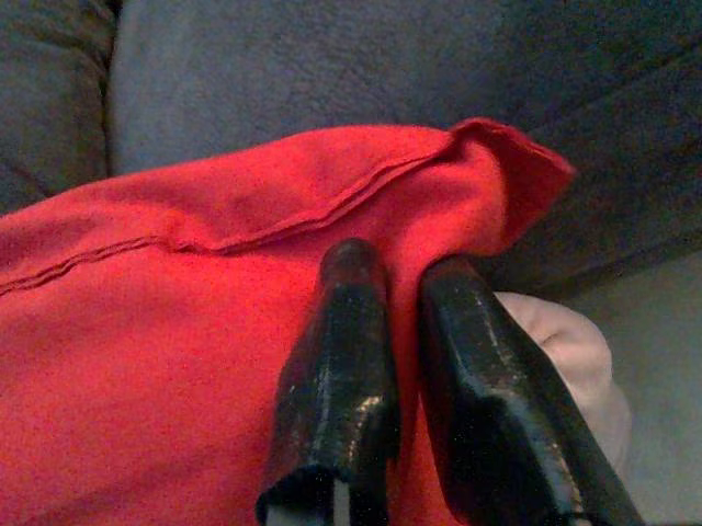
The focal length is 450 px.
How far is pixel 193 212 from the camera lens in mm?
121

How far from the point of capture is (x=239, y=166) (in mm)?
120

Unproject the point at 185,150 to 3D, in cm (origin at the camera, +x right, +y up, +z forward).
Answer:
(-7.4, 4.8, 19.8)

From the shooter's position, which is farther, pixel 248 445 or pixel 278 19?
pixel 278 19

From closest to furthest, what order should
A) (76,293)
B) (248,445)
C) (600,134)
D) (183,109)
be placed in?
(248,445) < (76,293) < (600,134) < (183,109)

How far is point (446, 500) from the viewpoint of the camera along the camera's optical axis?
68 mm

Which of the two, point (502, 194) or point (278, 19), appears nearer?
point (502, 194)

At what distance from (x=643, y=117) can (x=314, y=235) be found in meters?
0.13

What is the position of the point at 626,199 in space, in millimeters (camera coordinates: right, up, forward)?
(119, 24, 189)

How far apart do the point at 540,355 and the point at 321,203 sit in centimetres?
6.6

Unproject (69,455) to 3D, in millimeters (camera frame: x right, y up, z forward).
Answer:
(-54, -39, 85)

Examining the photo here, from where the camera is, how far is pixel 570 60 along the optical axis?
150 millimetres

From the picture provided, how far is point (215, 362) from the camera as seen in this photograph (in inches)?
3.70

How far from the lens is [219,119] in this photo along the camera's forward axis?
7.55 inches

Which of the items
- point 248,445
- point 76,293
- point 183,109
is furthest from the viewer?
point 183,109

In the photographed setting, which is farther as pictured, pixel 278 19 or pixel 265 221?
pixel 278 19

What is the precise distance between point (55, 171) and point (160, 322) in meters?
0.14

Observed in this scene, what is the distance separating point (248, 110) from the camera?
185 mm

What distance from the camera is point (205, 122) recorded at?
7.72 inches

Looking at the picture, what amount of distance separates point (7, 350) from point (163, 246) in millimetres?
43

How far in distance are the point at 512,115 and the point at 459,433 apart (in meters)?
0.13

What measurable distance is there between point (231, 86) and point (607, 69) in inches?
5.77

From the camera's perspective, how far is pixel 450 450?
0.06 meters
